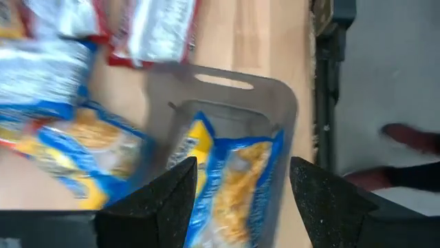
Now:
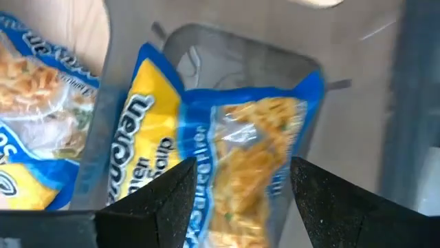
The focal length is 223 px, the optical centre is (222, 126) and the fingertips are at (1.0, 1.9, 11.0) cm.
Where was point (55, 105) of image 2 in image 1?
[114, 144]
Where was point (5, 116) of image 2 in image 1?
[90, 150]
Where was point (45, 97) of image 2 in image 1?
[110, 140]
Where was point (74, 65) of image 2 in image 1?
[126, 124]
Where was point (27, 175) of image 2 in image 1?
[94, 185]
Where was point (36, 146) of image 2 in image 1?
[102, 167]
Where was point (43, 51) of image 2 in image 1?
[110, 118]
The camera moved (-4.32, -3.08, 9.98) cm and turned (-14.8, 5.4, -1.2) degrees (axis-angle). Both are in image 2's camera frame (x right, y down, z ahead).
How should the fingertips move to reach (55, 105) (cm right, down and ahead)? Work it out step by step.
In image 1: (114, 144)
Lens distortion: small, but the shift is too small to rely on once the turn is undone
Depth ~ 12.5 cm
Right of the camera = (x - centre x) * depth / focal length = (55 - 222) * 12.5 / 223 = -9.4 cm
Down from the camera = (y - centre y) * depth / focal length = (105 - 126) * 12.5 / 223 = -1.2 cm
Offset = (right, down, depth) - fingertips = (-9.4, -1.2, 12.5) - (1.0, 1.9, 11.0) = (-10.4, -3.1, 1.5) cm
Is that point where the fingertips would close? no
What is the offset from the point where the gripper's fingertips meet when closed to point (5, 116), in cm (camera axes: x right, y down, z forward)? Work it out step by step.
In image 1: (90, 150)
Lens distortion: small
Without the rotation = (90, 150) rotated by (14.8, -5.4, 1.2) degrees = (59, 88)
Parallax in x = 59 - 5 = 54 px
Pixels from centre = 59 - 222 = -163 px
Depth = (focal length * move right - pixels from centre * move ahead) / parallax = (223 * (-4.32) - (-163) * 9.98) / 54 = (-963.36 - (-1626.74)) / 54 = 663.38 / 54 = 12.3 cm
Right of the camera = (x - centre x) * depth / focal length = (5 - 222) * 12.3 / 223 = -12.0 cm
Down from the camera = (y - centre y) * depth / focal length = (116 - 126) * 12.3 / 223 = -0.6 cm
Offset = (right, down, depth) - fingertips = (-12.0, -0.6, 12.3) - (1.0, 1.9, 11.0) = (-13.0, -2.5, 1.3) cm
Is that point where the fingertips would close? no
